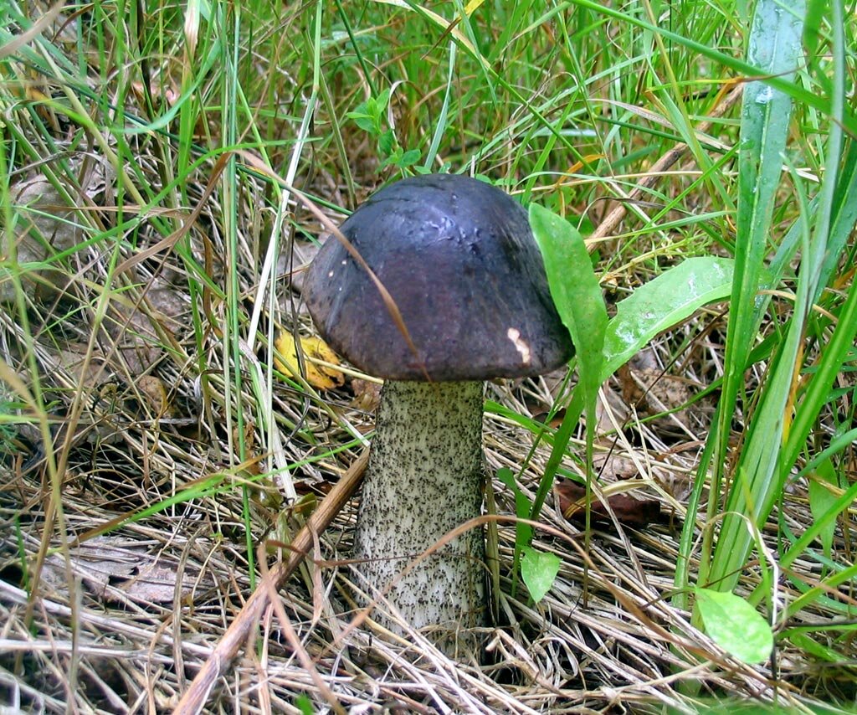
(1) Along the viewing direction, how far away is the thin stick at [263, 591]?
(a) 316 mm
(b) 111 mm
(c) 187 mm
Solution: (a) 316 mm
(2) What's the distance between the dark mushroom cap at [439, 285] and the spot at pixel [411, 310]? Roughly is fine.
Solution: 10 mm
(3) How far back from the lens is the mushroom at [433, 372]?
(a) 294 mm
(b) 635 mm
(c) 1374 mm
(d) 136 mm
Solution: (a) 294 mm
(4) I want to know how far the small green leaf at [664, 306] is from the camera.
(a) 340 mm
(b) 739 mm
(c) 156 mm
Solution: (a) 340 mm
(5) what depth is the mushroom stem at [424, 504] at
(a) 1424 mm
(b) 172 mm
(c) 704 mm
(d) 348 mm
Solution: (d) 348 mm
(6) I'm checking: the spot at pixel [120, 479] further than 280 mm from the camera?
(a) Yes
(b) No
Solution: (a) Yes
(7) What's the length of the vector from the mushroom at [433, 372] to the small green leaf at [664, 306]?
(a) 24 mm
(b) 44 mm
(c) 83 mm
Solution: (c) 83 mm
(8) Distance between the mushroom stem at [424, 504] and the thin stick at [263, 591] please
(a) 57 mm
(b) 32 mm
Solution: (a) 57 mm
